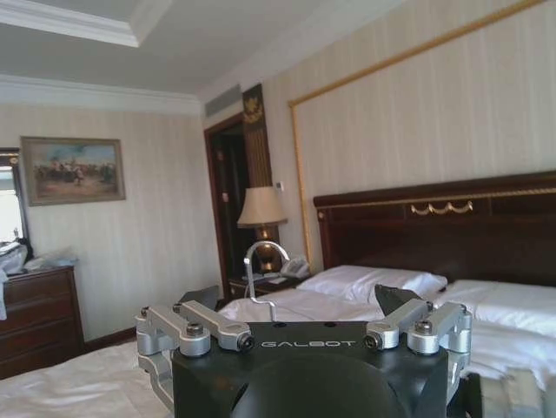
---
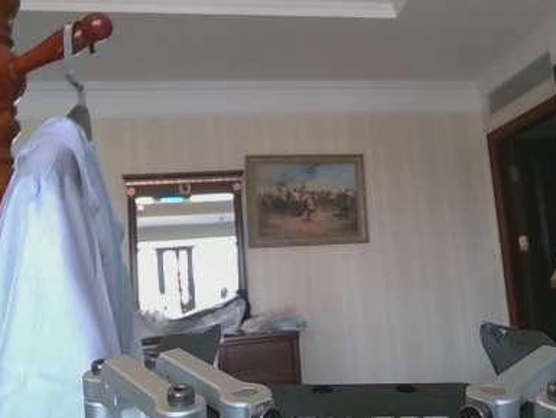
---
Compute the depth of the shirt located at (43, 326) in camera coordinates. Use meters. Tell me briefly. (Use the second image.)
Its depth is about 0.33 m.
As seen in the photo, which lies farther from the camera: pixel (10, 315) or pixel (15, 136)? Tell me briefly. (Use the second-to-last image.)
It would be pixel (15, 136).
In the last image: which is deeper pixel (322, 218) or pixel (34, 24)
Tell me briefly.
Farther: pixel (322, 218)
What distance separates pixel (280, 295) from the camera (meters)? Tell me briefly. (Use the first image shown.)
Its depth is about 1.98 m.
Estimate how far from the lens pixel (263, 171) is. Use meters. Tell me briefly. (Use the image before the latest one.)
I'd estimate 3.25 m.
